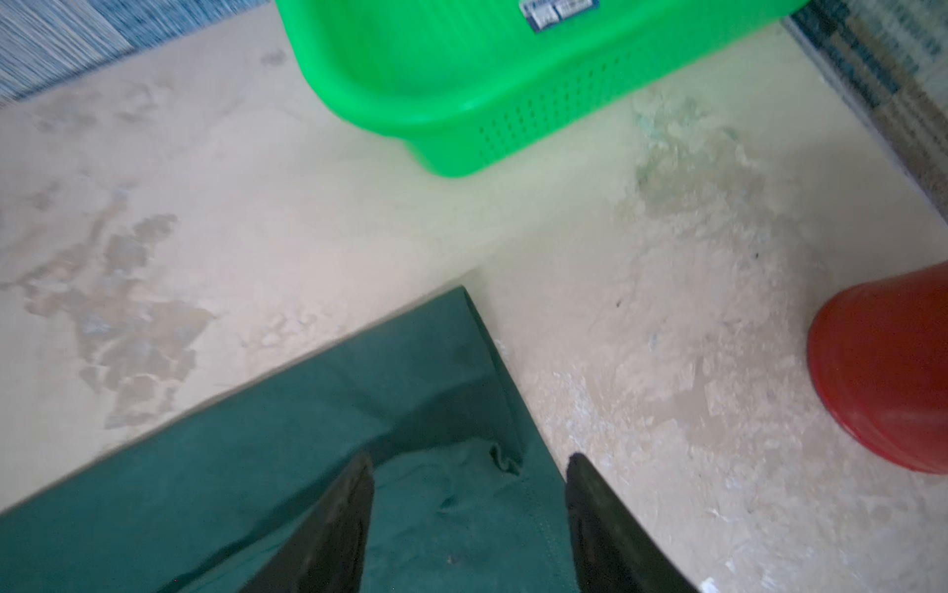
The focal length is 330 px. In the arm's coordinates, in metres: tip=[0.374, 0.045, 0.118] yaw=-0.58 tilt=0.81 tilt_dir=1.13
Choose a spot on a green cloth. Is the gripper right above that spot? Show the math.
Green cloth: pixel (176, 517)
Going straight down, the gripper lands at: (490, 450)
Error right in the picture ≈ -0.185 m
Error up in the picture ≈ -0.035 m
Picture right, in the arm's axes = (cos(yaw), sin(yaw)) = (cos(-0.58), sin(-0.58)) = (0.836, -0.548)
Picture up, in the arm's axes = (-sin(yaw), cos(yaw)) = (0.548, 0.836)
Move = error right × picture right + error up × picture up = -0.185 × (0.836, -0.548) + (-0.035) × (0.548, 0.836) = (-0.174, 0.072) m
Goal = tip + move = (0.374, 0.045) + (-0.174, 0.072) = (0.200, 0.117) m
Length of the move = √((-0.174)² + 0.072²) = 0.188 m
Lined up (within 0.02 m)? 0.188 ≥ 0.02, so no
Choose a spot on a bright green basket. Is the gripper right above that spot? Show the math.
Bright green basket: pixel (442, 75)
Going straight down, the gripper lands at: (490, 450)
Error right in the picture ≈ -0.029 m
Error up in the picture ≈ 0.247 m
Picture right, in the arm's axes = (cos(yaw), sin(yaw)) = (cos(-0.58), sin(-0.58)) = (0.836, -0.548)
Picture up, in the arm's axes = (-sin(yaw), cos(yaw)) = (0.548, 0.836)
Move = error right × picture right + error up × picture up = -0.029 × (0.836, -0.548) + 0.247 × (0.548, 0.836) = (0.111, 0.222) m
Goal = tip + move = (0.374, 0.045) + (0.111, 0.222) = (0.485, 0.267) m
Length of the move = √(0.111² + 0.222²) = 0.248 m
Lined up (within 0.02 m)? 0.248 ≥ 0.02, so no
